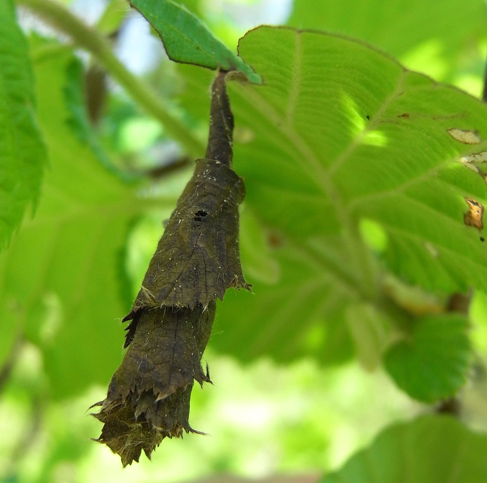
Which is the far one, the green leaf located at (431,358) or the withered brown leaf fragment located at (178,300)?
Answer:
the green leaf
what depth is pixel (115,220) at
Answer:
7.2in
Determine whether pixel (260,320) is positioned at a distance of less than 14in from the camera. Return a boolean.
Answer:
true
What's the depth to pixel (311,298)?
Answer:
8.0in
What's the spatial distance between the green leaf located at (431,358) and pixel (115,220)?
Answer:
3.0in
